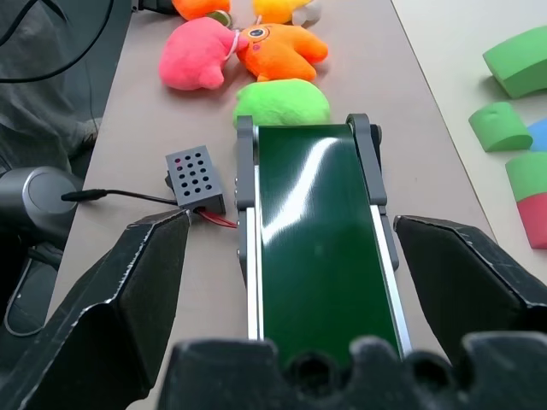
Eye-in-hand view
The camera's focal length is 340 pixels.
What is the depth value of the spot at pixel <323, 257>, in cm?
22.9 centimeters.

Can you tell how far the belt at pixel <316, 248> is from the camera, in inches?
9.1 inches.

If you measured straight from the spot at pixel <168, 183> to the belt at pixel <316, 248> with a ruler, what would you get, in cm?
15.5 centimeters.

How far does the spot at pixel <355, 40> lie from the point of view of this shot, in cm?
46.7 centimeters.

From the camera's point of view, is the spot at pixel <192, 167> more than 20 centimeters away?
Yep.

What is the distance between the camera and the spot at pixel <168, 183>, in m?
0.310 meters.

